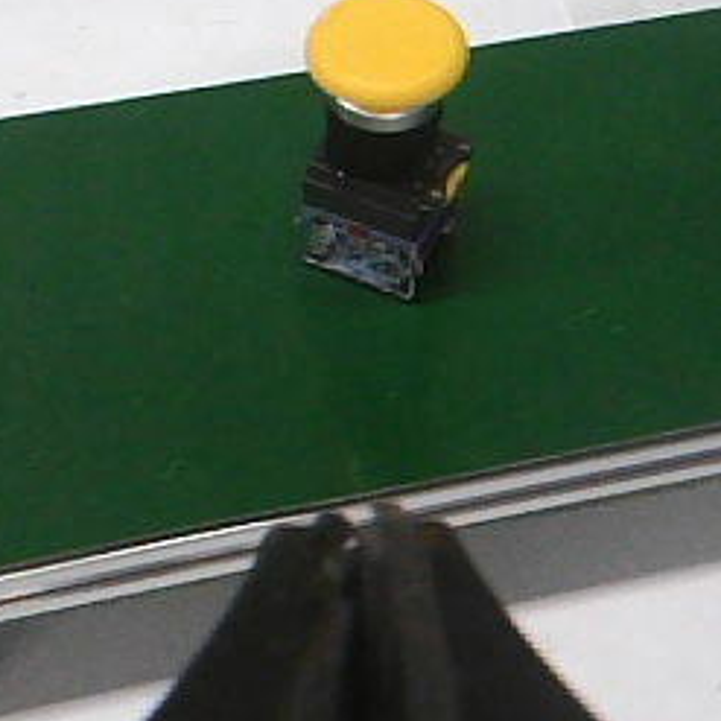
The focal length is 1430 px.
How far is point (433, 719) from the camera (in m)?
0.083
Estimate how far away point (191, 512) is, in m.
0.336
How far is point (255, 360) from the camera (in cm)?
36.5
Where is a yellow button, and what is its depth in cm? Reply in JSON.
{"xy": [389, 54], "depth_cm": 32.3}
